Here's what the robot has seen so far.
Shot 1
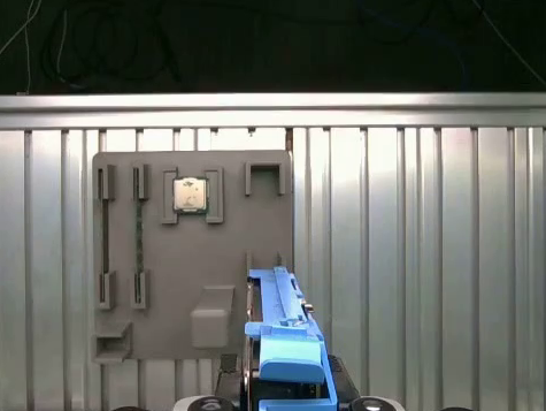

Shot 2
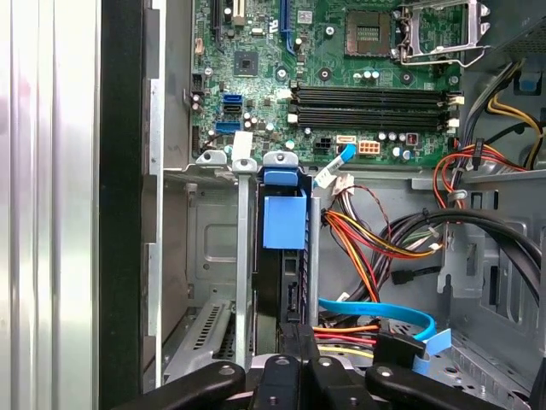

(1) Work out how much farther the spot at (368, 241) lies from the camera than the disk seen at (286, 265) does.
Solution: Estimated 78 mm.
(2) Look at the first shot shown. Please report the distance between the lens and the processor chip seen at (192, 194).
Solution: 457 mm from the camera.
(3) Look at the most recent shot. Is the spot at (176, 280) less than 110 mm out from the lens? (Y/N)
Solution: N
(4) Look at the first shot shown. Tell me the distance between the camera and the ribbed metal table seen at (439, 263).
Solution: 493 mm.
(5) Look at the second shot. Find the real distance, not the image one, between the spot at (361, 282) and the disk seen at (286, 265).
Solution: Approximately 109 mm.
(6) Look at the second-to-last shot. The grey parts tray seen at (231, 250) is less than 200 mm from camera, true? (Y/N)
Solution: N
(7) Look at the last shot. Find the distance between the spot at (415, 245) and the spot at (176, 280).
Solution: About 211 mm, straight-line.
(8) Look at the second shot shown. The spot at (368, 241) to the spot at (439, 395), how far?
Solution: Best guess: 164 mm.
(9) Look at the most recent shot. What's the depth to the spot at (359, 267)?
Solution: 255 mm or so.
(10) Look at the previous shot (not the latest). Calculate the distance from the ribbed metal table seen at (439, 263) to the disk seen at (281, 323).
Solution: About 379 mm.
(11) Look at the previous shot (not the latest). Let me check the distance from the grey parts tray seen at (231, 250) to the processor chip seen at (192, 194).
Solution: I get 70 mm.
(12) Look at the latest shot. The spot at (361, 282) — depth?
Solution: It's roughly 260 mm from the lens.
